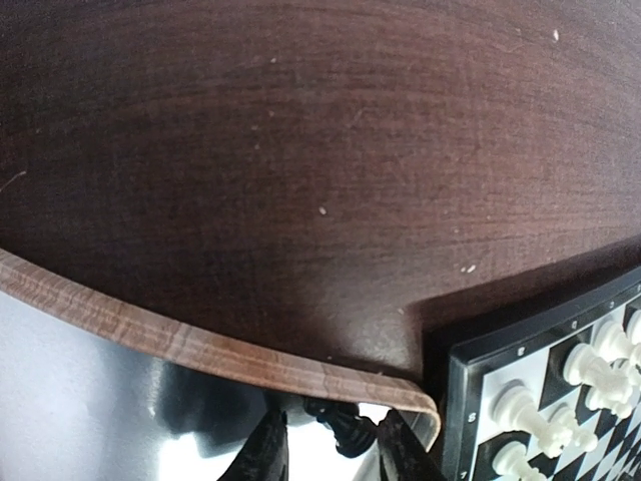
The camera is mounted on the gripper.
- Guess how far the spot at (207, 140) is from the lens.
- It's roughly 81 millimetres from the lens.
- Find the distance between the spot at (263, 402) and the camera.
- I'd estimate 95 millimetres.
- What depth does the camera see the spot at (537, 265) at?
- Its depth is about 117 millimetres.
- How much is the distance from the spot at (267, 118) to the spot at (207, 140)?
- roughly 17 millimetres
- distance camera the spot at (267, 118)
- It's about 84 millimetres away.
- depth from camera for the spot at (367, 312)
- Somewhere near 100 millimetres.
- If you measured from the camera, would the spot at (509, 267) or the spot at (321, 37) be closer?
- Going with the spot at (321, 37).
